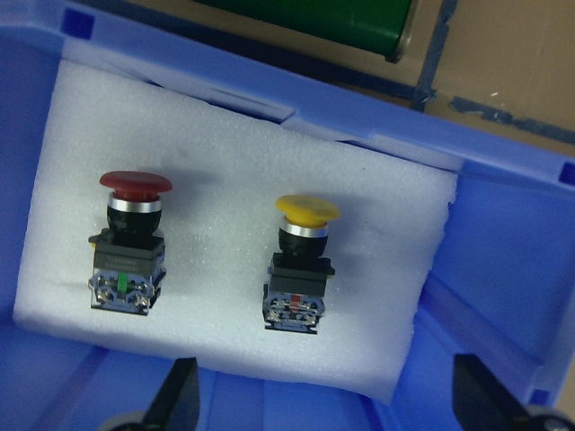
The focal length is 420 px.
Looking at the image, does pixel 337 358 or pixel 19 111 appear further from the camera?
pixel 337 358

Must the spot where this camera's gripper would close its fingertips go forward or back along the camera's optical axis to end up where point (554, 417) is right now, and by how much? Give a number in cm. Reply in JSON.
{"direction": "back", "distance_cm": 5.9}

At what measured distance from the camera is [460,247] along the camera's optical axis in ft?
0.839

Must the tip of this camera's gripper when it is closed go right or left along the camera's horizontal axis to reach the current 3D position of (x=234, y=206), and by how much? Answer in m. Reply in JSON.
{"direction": "left", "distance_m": 0.047}

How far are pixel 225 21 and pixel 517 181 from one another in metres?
0.197

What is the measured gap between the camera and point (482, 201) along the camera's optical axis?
245 mm

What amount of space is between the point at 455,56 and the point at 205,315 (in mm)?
245

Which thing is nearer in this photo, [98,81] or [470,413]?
[470,413]

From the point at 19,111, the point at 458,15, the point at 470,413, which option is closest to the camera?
the point at 470,413

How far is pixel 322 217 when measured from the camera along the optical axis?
237 millimetres

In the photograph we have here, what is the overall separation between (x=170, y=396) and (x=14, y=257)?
197 mm

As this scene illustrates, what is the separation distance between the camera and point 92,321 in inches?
10.71

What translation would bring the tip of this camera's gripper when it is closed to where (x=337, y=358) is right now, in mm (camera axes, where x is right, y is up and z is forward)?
(20, -40, 125)

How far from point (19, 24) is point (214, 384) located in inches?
8.75

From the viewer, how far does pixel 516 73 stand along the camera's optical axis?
291 mm

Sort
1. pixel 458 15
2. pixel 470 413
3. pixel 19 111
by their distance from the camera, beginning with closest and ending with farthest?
1. pixel 470 413
2. pixel 19 111
3. pixel 458 15

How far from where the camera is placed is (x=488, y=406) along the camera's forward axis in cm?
11.8

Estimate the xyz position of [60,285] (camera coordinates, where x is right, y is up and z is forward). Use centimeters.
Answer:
(-14.7, -4.4, 26.7)

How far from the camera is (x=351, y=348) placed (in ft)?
0.935

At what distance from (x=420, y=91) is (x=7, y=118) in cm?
25.4

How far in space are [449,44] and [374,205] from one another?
12.4 cm

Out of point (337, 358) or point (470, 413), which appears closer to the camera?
point (470, 413)

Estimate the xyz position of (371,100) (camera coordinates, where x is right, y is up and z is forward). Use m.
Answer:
(0.030, 0.043, 0.152)

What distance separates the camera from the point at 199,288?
0.896 ft

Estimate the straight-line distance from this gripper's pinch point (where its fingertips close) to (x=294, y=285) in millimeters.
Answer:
86

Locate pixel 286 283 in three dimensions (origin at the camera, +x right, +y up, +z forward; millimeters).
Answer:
(-2, -39, 243)

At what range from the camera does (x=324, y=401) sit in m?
0.283
